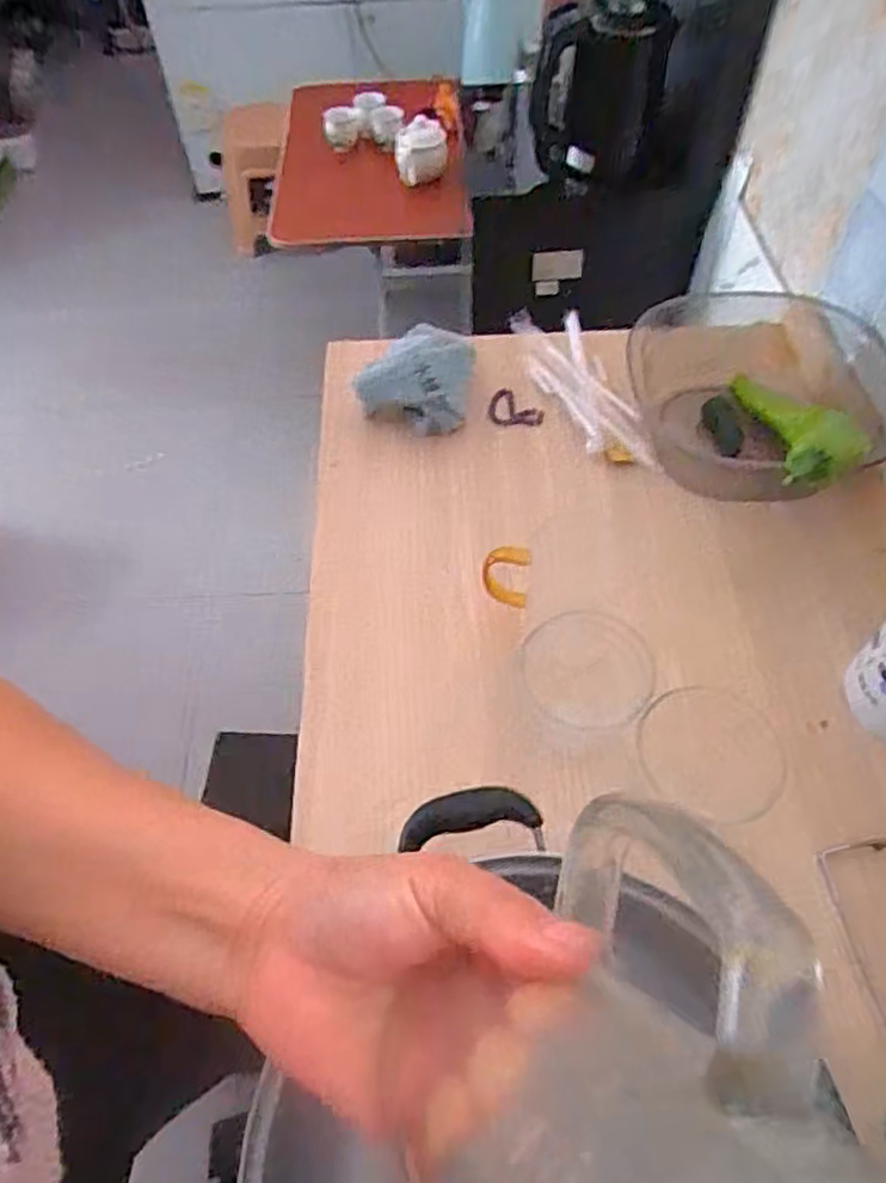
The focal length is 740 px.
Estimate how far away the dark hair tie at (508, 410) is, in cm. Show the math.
Opposite edges: (487, 412), (544, 413)
Actual size ≈ 5.5 cm
Apparent size = √((544 − 487)² + (413 − 412)²) = 57 px
Depth = focal length × actual size ÷ apparent size = 740 × 5.5 ÷ 57 = 71.4 cm
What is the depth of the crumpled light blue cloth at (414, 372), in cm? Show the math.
Opposite edges: (353, 380), (472, 380)
Actual size ≈ 11.1 cm
Apparent size = 472 − 353 = 119 px
Depth = focal length × actual size ÷ apparent size = 740 × 11.1 ÷ 119 = 69.0 cm
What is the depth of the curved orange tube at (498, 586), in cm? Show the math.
Opposite edges: (510, 546), (510, 608)
Actual size ≈ 4.5 cm
Apparent size = 608 − 546 = 62 px
Depth = focal length × actual size ÷ apparent size = 740 × 4.5 ÷ 62 = 53.7 cm
